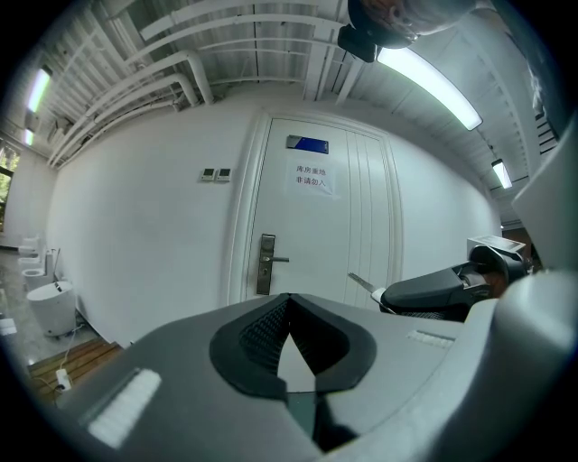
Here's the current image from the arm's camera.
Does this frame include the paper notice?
Yes.
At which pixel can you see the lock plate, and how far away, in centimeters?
x=265, y=263, 70.2 cm
